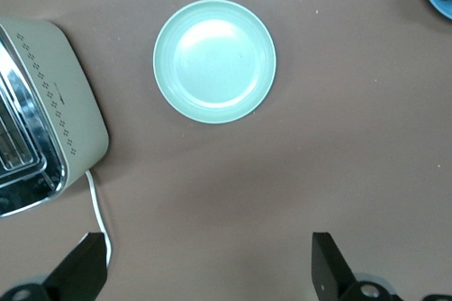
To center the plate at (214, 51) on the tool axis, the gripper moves 2 cm to the left and 12 cm up.
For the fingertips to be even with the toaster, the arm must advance 26 cm.
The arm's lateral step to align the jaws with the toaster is 24 cm to the left.
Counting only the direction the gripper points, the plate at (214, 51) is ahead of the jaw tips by 42 cm.
